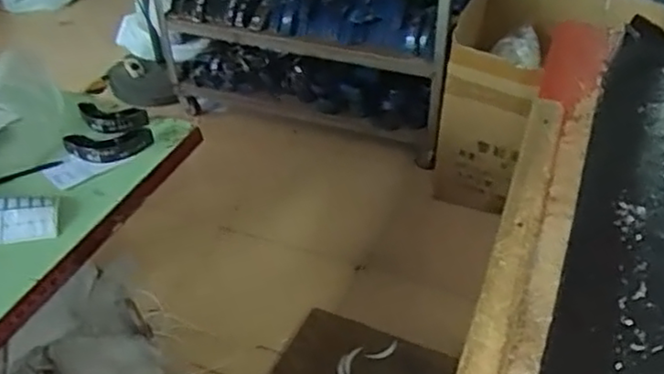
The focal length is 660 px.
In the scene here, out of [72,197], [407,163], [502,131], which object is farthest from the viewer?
[407,163]

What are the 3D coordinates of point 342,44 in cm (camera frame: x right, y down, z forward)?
(3.7, -49.5, 228.9)

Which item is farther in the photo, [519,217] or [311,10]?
[311,10]

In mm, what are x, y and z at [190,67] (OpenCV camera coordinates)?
(-518, -440, 2430)

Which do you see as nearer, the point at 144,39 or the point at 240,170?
the point at 240,170

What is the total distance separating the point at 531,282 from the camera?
2.219ft

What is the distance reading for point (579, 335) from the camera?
64.6 cm

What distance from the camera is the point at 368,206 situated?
2251 millimetres

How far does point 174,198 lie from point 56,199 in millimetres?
1112

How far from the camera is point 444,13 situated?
211.2 centimetres

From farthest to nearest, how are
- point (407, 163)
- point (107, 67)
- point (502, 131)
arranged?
point (107, 67) → point (407, 163) → point (502, 131)

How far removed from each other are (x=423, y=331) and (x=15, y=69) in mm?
1287

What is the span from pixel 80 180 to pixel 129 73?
136.5 centimetres

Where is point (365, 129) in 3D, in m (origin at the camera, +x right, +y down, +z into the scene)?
(0.120, -0.207, 2.371)

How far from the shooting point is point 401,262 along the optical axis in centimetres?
210.2

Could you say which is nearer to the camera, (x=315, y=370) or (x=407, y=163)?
(x=315, y=370)

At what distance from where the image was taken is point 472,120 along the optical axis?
2078 mm

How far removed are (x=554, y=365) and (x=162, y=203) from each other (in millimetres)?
1778

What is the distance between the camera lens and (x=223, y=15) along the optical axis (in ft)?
7.22

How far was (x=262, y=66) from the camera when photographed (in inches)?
94.27

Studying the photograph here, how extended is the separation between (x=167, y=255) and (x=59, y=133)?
2.955ft

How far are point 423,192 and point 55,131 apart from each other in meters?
1.27

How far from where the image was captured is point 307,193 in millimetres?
2308
